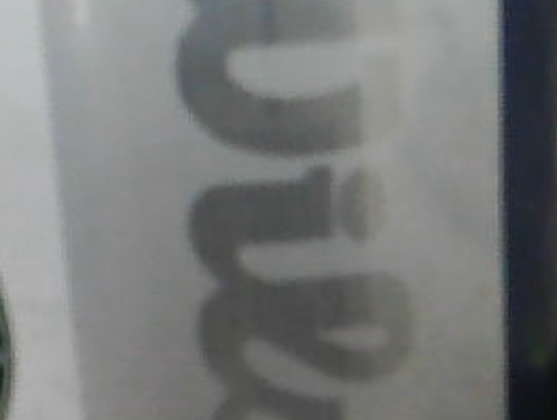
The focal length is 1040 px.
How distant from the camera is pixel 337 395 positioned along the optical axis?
81mm

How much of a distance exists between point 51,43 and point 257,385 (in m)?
0.030

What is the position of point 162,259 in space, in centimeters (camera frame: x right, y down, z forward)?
(-0.9, 0.4, 7.7)

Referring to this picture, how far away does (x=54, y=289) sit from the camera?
0.258ft

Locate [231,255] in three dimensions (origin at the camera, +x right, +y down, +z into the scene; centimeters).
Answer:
(-0.3, 0.3, 7.7)

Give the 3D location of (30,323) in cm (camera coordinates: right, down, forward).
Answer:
(-1.9, 0.9, 8.1)

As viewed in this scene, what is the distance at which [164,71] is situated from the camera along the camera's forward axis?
0.072 m

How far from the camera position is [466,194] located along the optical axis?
8.1cm

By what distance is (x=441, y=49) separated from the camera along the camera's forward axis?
0.251 ft

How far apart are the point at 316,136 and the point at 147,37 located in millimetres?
14

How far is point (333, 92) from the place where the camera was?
75mm

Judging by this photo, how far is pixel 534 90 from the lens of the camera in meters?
0.083

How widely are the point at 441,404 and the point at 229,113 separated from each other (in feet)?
0.098

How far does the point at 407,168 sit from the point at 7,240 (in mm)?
31

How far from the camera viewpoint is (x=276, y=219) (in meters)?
0.076

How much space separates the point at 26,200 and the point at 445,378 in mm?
36

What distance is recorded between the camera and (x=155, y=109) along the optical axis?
0.240ft
